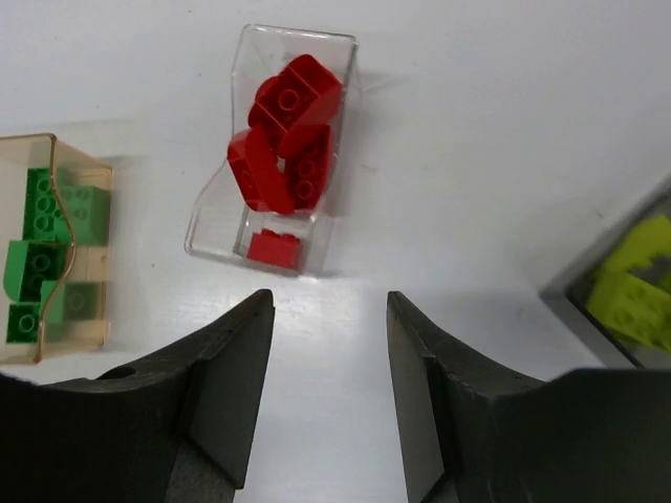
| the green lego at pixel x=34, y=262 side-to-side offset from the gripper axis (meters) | 0.24 left |
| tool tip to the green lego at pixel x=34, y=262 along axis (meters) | 0.11 |
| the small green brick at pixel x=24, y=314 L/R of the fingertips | left |
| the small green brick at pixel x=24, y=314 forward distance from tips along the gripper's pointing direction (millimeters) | 81 |
